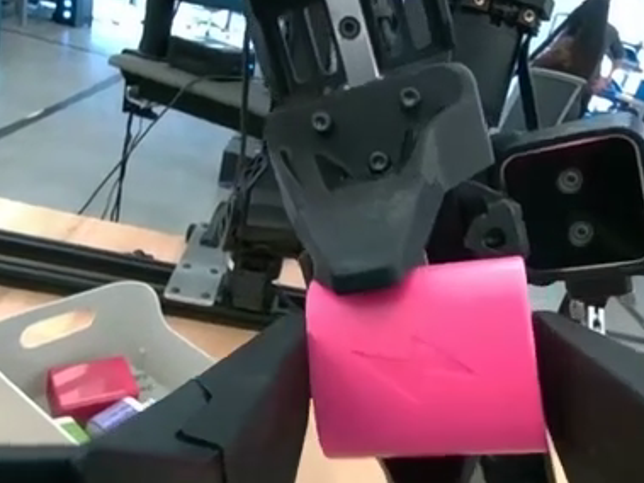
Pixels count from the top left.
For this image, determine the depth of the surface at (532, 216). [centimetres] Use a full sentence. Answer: From the viewpoint of this photo, the surface at (532, 216) is 17.3 centimetres away.
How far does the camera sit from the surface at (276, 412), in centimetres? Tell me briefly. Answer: The surface at (276, 412) sits 8.0 centimetres from the camera.
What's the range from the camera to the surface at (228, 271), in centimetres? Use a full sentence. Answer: Looking through the camera, the surface at (228, 271) is about 60.2 centimetres away.
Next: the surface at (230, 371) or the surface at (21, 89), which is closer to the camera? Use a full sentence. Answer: Out of the surface at (230, 371) and the surface at (21, 89), closest to the camera is the surface at (230, 371).
